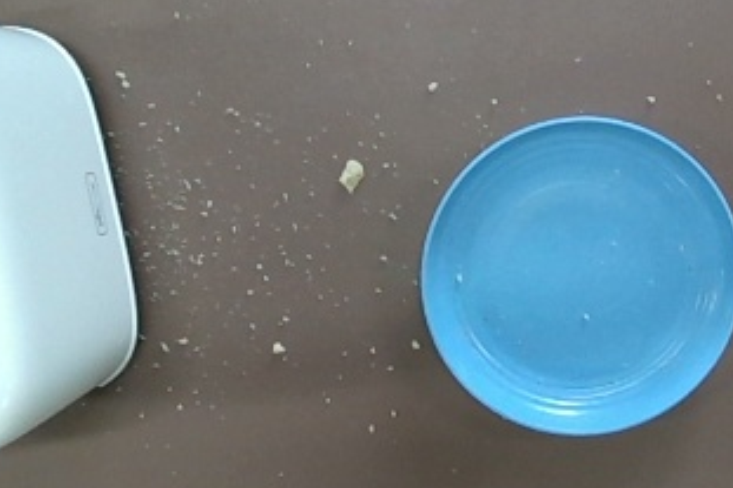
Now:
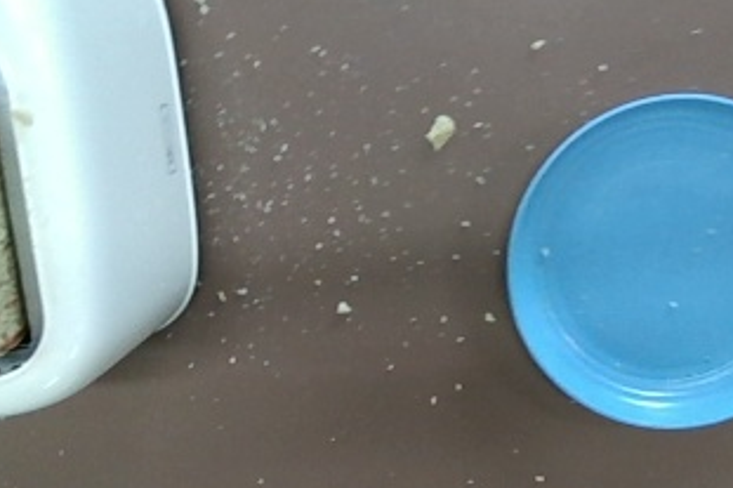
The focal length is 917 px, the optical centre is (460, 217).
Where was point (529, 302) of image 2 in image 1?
[449, 327]
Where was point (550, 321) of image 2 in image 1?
[471, 343]
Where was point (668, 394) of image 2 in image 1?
[591, 403]
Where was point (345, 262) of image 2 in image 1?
[276, 305]
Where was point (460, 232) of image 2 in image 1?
[380, 266]
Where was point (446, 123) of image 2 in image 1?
[356, 167]
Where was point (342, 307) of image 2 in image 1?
[277, 347]
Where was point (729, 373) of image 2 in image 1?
[647, 377]
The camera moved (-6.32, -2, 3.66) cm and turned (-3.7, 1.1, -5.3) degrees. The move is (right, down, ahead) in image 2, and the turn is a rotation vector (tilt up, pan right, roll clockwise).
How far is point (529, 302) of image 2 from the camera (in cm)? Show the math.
Same point in image 1: (449, 327)
Lens distortion: small
Corrected for the turn = (449, 327) rotated by (3.7, -1.1, 5.3) degrees = (424, 265)
Parallax in x = 424 - 529 = -105 px
Pixels from centre = 424 - 460 = -36 px
Depth = (focal length · move right - pixels from centre · move ahead) / parallax = (917 · (-6.32) - (-36) · 3.66) / (-105) = (-5795.44 - (-131.76)) / (-105) = -5663.68 / (-105) = 53.9 cm
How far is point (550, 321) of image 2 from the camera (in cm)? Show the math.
Same point in image 1: (471, 343)
Lens distortion: small
Corrected for the turn = (471, 343) rotated by (3.7, -1.1, 5.3) degrees = (445, 283)
Parallax in x = 445 - 550 = -105 px
Pixels from centre = 445 - 460 = -15 px
Depth = (focal length · move right - pixels from centre · move ahead) / parallax = (917 · (-6.32) - (-15) · 3.66) / (-105) = (-5795.44 - (-54.9)) / (-105) = -5740.54 / (-105) = 54.7 cm
